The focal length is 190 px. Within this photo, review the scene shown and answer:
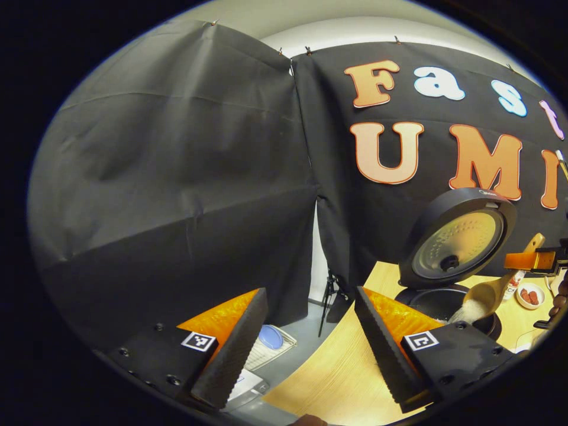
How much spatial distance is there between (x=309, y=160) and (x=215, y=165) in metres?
0.57

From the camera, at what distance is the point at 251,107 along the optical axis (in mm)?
616

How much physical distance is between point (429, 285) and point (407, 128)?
68.2 cm

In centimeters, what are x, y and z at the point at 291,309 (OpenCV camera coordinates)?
(3.5, 72.4, 110.9)

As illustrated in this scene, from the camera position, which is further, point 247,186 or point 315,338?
point 315,338

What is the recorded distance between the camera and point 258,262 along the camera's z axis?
710 millimetres

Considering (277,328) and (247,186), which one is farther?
(277,328)

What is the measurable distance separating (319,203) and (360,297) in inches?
36.16

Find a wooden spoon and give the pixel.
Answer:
[488,293]

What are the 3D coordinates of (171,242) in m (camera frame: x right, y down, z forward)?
(-0.277, 0.080, 0.400)

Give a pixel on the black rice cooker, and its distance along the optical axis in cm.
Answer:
(438,302), 27.3 cm

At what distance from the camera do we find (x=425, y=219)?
23.0cm

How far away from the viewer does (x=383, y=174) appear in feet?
2.43

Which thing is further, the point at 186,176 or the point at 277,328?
the point at 277,328

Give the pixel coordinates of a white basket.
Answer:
(269, 357)

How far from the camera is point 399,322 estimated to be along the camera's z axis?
2.97 inches

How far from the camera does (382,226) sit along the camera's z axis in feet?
2.71

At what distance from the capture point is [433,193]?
23.06 inches

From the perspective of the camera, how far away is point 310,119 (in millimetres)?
898

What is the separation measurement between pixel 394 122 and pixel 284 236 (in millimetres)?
756
